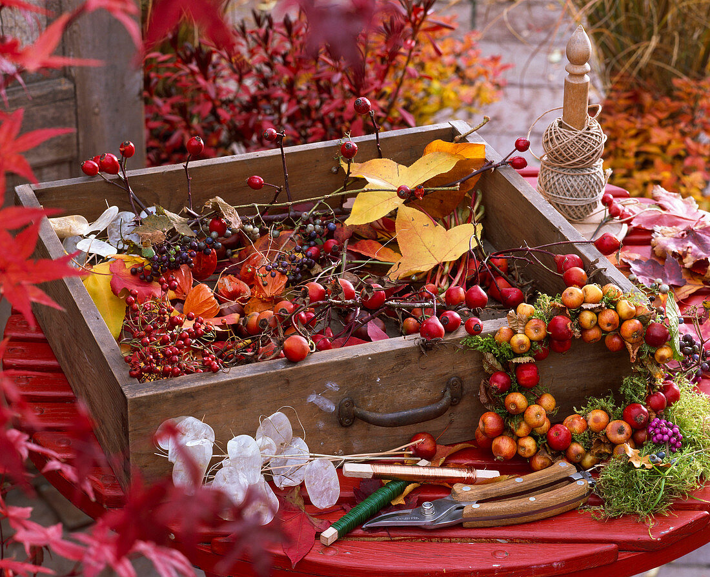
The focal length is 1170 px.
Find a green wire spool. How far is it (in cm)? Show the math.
Pixel: (363, 511)
Edge pixels: (321, 541), (407, 481)
Apparent size = √((407 − 321)² + (541 − 481)²) = 105 px
Physical size ≈ 8.1 cm
Depth = focal length × physical size ÷ apparent size = 1170 × 8.1 ÷ 105 = 90.3 cm
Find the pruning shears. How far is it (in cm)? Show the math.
Pixel: (498, 501)
Edge pixels: (362, 527), (592, 483)
Apparent size = √((592 − 362)² + (527 − 483)²) = 234 px
Physical size ≈ 18.1 cm
Depth = focal length × physical size ÷ apparent size = 1170 × 18.1 ÷ 234 = 90.5 cm
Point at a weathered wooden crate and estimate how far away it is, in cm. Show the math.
Pixel: (318, 372)
Edge pixels: (41, 326), (629, 287)
Apparent size = √((629 − 41)² + (326 − 287)²) = 589 px
Physical size ≈ 48.2 cm
Depth = focal length × physical size ÷ apparent size = 1170 × 48.2 ÷ 589 = 95.7 cm
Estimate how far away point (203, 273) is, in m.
1.088
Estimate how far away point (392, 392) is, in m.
0.944
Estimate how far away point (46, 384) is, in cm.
102.6
